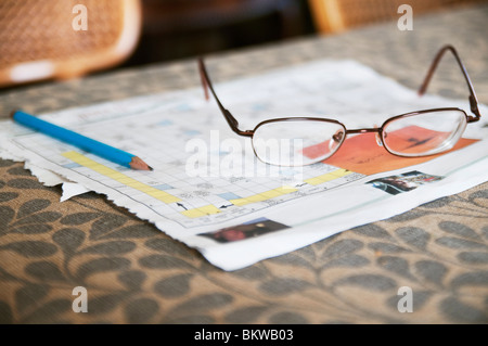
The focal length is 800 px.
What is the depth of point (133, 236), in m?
0.37
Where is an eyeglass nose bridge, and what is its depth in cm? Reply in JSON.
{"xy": [369, 131], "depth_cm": 43.6}
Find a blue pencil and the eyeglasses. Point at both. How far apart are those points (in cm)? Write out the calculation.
Blue pencil: at (80, 141), depth ≈ 44.9 cm
Eyeglasses: at (333, 132), depth ≈ 43.6 cm
Gap in the image plane ≈ 14.0 cm
Depth gap = 44.9 − 43.6 = 1.3 cm
Total distance = √(gap in the image plane² + depth gap²) = √(14.0² + 1.3²) = 14.1 cm
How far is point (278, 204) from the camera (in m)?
0.38
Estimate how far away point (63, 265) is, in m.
0.35
